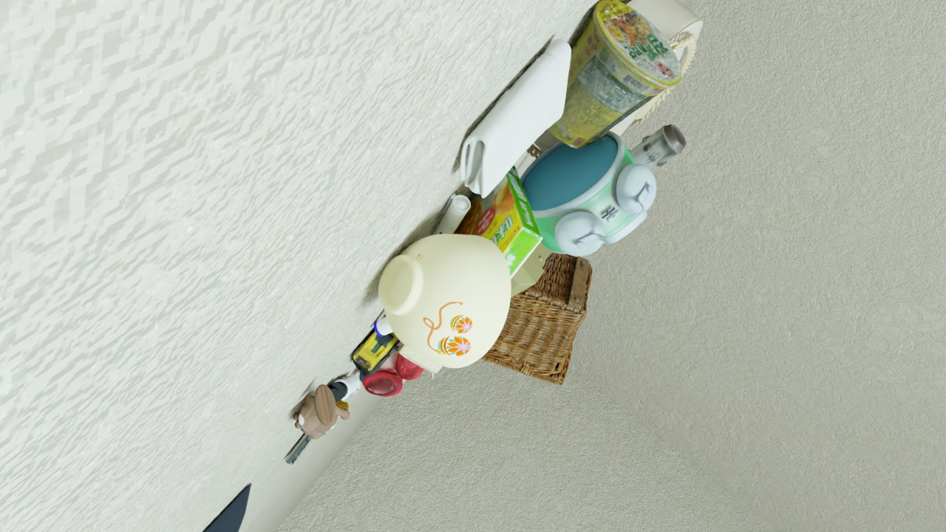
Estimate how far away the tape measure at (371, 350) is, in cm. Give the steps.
Opposite edges: (393, 334), (358, 370)
Actual size across the view ≈ 6.0 cm
Size in pixels = sqrt((393 - 358)^2 + (370 - 334)^2) = 50 px
Focal length ≈ 680 px
Depth = focal length * actual size / size in pixels = 680 * 6.0 / 50 = 81.6 cm
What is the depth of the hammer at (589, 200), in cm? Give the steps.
Opposite edges: (678, 128), (514, 294)
Actual size across the view ≈ 31.1 cm
Size in pixels = sqrt((678 - 514)^2 + (294 - 128)^2) = 233 px
Depth = focal length * actual size / size in pixels = 680 * 31.1 / 233 = 90.8 cm
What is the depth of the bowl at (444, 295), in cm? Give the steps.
Opposite edges: (434, 234), (434, 373)
Actual size across the view ≈ 11.7 cm
Size in pixels = 373 - 234 = 139 px
Depth = focal length * actual size / size in pixels = 680 * 11.7 / 139 = 57.2 cm
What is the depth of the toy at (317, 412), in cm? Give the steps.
Opposite edges: (331, 389), (294, 426)
Actual size across the view ≈ 5.3 cm
Size in pixels = sqrt((331 - 294)^2 + (426 - 389)^2) = 52 px
Depth = focal length * actual size / size in pixels = 680 * 5.3 / 52 = 69.3 cm
